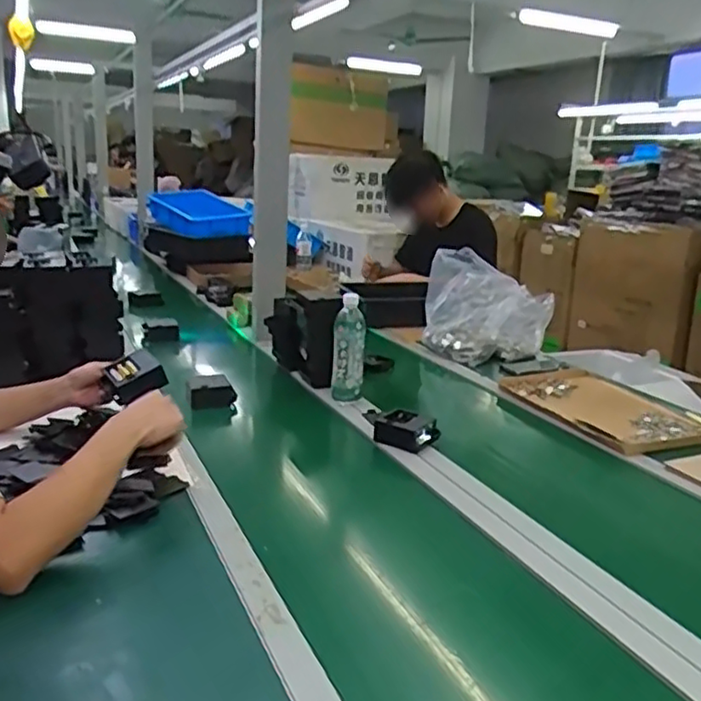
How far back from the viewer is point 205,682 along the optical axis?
2.535 feet

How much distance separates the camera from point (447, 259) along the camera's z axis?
1802 millimetres

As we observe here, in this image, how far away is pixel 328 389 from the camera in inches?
56.66

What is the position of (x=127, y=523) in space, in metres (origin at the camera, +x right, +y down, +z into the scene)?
(-0.295, 0.229, 0.882)

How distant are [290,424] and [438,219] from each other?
1.420 m

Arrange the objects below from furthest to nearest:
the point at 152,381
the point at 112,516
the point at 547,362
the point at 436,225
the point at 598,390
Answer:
the point at 436,225, the point at 547,362, the point at 598,390, the point at 152,381, the point at 112,516

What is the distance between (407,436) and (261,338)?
0.693 m

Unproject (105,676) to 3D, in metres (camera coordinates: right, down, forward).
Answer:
(-0.229, 0.304, 0.621)

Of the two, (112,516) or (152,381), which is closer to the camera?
(112,516)

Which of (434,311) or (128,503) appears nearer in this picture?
(128,503)

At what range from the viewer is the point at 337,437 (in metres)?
1.461

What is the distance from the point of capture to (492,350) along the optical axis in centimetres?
178.3

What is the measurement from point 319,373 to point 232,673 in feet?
2.463

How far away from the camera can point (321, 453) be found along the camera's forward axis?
153.6 centimetres

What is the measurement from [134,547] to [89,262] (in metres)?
0.853

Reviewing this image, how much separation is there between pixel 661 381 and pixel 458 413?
3.321 feet

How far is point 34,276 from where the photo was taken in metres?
1.378

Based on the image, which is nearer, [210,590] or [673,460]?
[210,590]

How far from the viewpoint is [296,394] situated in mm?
1610

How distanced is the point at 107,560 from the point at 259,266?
1120 millimetres

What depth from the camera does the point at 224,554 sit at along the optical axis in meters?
0.827

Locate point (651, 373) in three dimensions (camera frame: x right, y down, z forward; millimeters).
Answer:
(1039, 78, 2302)

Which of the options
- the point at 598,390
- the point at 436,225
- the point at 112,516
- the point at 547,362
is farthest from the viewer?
the point at 436,225
